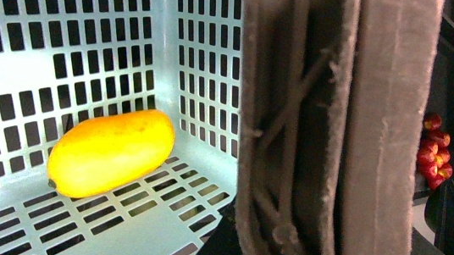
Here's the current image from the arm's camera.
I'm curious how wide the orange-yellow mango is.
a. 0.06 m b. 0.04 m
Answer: a
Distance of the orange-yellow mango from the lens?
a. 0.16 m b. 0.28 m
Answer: b
